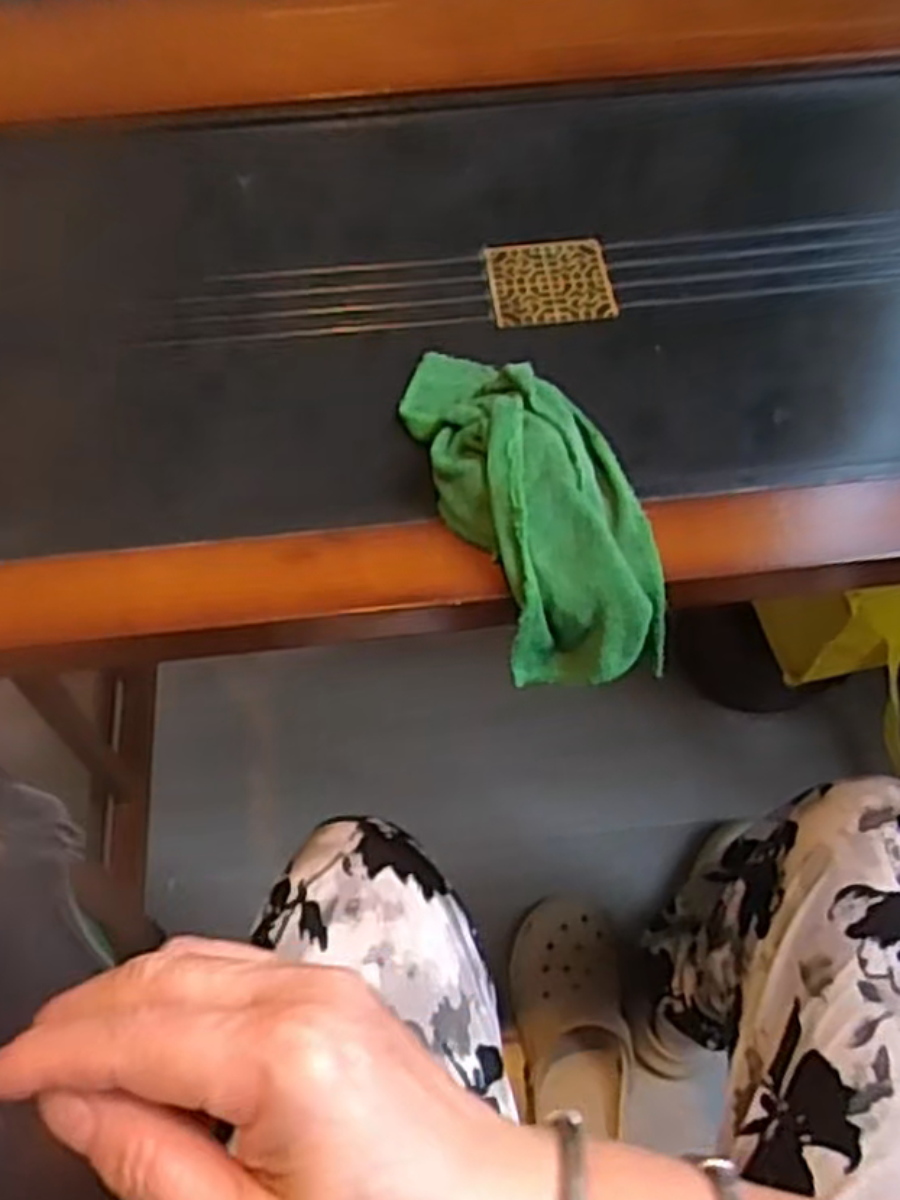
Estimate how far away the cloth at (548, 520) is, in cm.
48.4
